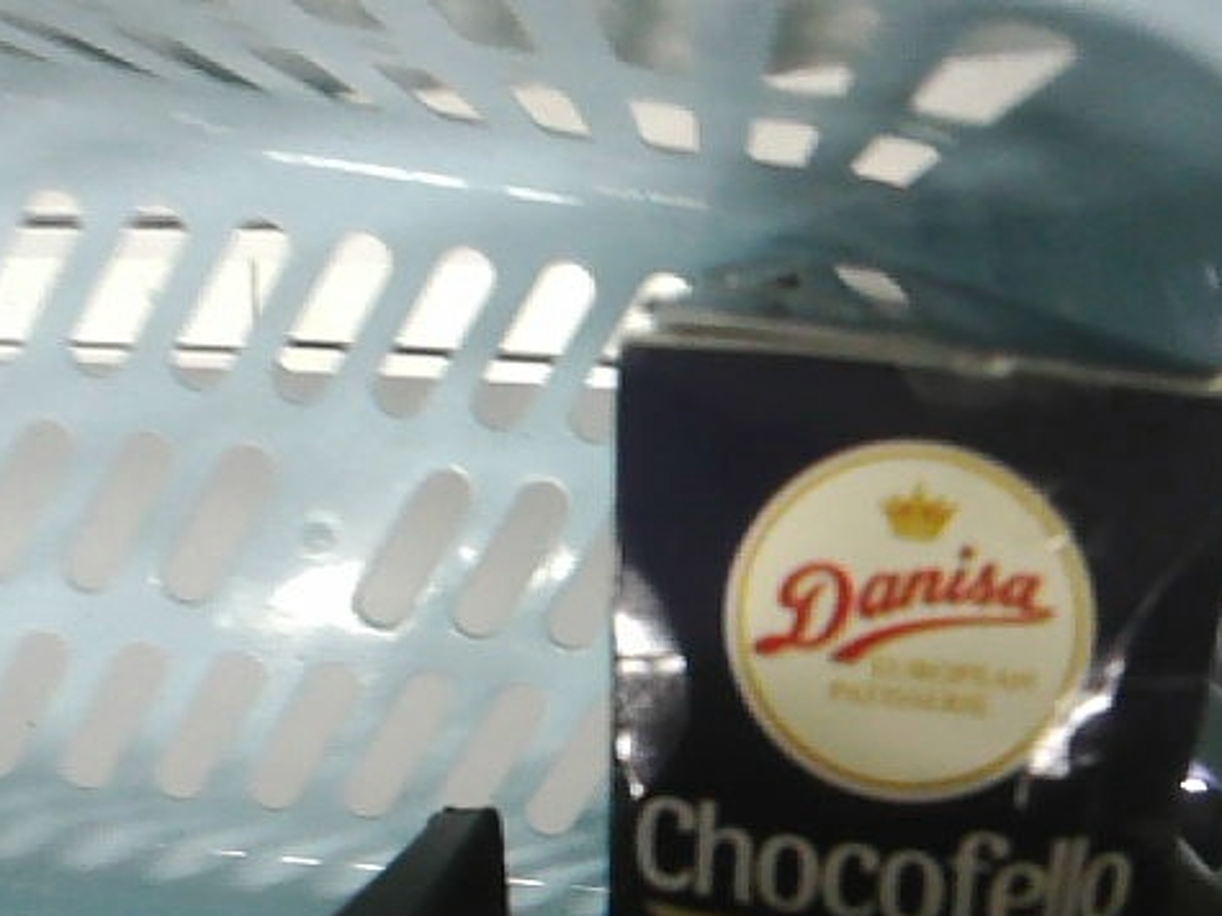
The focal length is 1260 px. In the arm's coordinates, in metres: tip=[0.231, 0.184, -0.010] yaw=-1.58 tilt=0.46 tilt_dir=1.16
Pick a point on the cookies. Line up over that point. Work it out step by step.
Cookies: at (899, 775)
Spot straight below the gripper: (764, 894)
Offset right in the image ≈ 0.020 m
Offset up in the image ≈ 0.023 m
Image right, in the arm's axes = (cos(yaw), sin(yaw)) = (cos(-1.58), sin(-1.58)) = (-0.009, -1.000)
Image up, in the arm's axes = (-sin(yaw), cos(yaw)) = (1.000, -0.009)
Move = offset right · image right + offset up · image up = 0.020 · (-0.009, -1.000) + 0.023 · (1.000, -0.009) = (0.023, -0.020) m
Target = tip + move = (0.231, 0.184) + (0.023, -0.020) = (0.254, 0.164) m
Length of the move = √(0.023² + (-0.020)²) = 0.030 m
Lined up before moving (within 0.02 m)? 0.030 ≥ 0.02, so no
